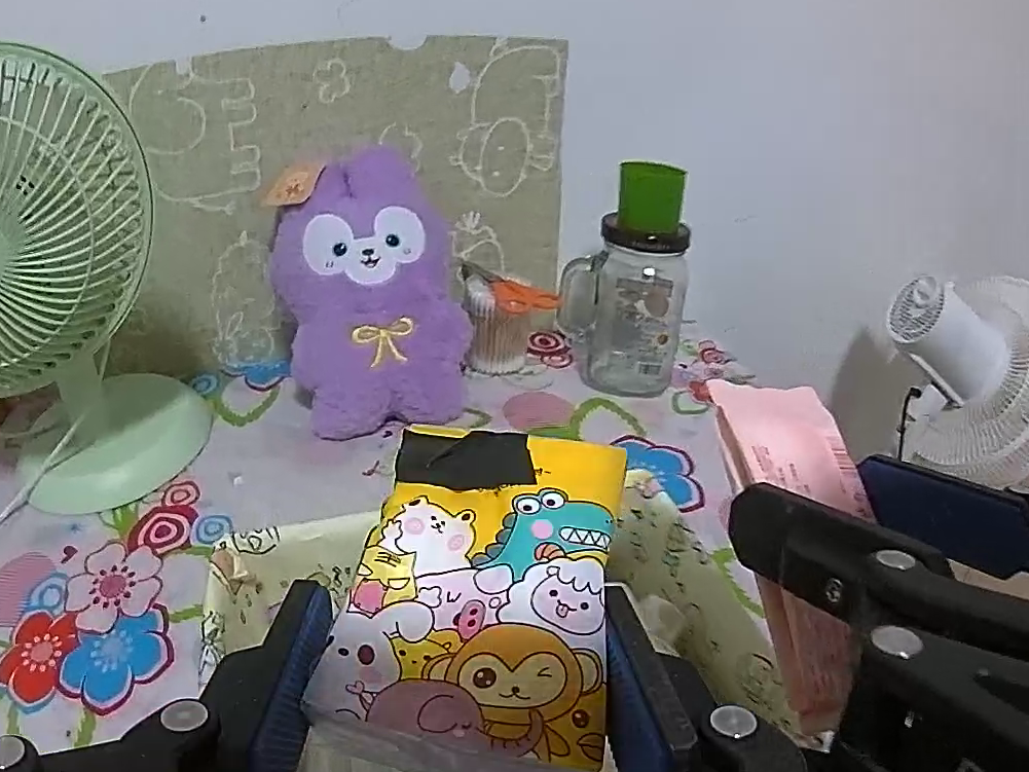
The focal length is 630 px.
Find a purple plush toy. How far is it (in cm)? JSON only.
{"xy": [362, 259], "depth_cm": 44.3}
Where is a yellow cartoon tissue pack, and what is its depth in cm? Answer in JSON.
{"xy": [458, 667], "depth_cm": 9.8}
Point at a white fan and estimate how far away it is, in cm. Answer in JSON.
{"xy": [972, 320], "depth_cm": 53.1}
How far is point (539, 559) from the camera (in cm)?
11.2
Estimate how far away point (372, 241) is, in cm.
44.6
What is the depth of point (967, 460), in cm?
56.3
